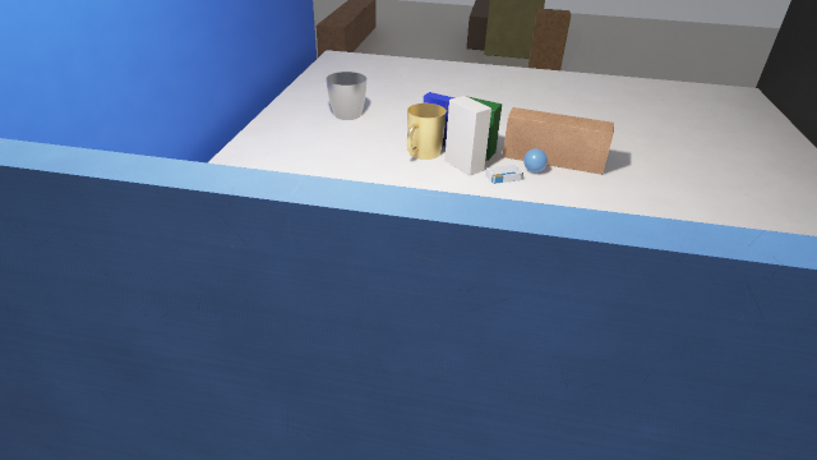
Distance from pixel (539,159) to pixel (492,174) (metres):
0.092
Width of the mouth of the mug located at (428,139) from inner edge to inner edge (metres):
0.069
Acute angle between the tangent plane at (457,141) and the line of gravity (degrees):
0
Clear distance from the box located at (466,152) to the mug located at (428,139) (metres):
0.016
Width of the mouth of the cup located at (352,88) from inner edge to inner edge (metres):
0.081
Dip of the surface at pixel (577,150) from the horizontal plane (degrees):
90
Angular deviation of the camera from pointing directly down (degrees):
55
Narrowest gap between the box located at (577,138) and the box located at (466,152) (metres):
0.068
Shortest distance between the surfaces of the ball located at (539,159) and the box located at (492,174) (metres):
0.016
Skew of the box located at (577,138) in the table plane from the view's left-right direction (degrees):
19
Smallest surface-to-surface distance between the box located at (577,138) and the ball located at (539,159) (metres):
0.011
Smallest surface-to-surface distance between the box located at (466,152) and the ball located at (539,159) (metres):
0.072
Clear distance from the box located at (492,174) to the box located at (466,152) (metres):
0.014
